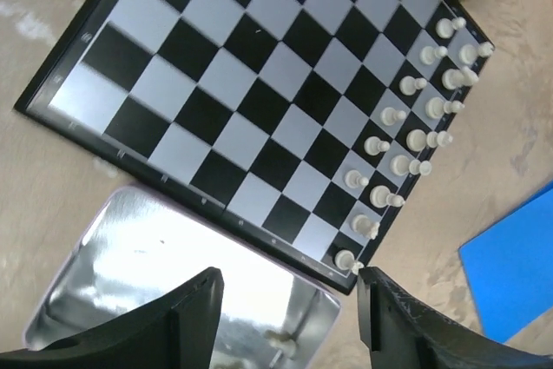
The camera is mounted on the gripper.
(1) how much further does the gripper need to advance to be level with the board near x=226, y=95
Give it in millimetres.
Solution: Looks like 161mm.
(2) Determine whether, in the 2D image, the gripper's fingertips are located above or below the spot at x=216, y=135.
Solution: In the 2D image, the gripper's fingertips are below the spot at x=216, y=135.
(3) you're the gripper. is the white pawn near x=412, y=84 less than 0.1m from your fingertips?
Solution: no
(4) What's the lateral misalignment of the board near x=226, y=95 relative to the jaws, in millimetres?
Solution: Just about 56mm to the left.
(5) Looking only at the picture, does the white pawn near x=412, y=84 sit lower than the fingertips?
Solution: No.
